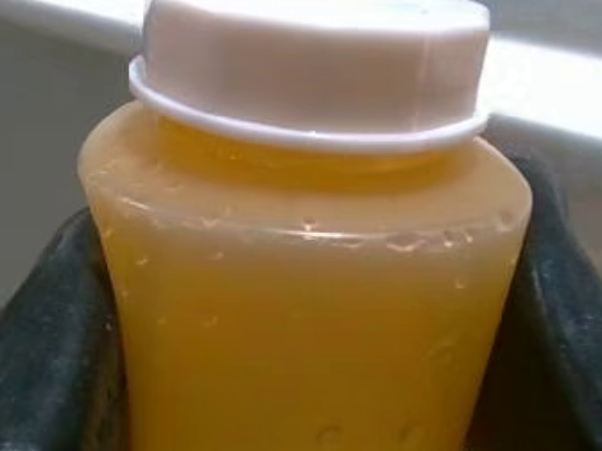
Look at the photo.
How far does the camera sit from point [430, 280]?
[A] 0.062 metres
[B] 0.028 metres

A

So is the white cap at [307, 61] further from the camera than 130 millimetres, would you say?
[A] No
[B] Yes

A

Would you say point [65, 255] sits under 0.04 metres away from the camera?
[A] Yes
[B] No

B

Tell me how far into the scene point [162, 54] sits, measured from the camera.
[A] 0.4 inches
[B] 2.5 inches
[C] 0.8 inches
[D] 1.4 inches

B

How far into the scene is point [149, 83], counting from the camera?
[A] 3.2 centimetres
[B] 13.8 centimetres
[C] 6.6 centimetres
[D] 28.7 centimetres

C

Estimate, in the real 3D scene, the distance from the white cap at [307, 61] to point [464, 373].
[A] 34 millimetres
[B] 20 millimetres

A

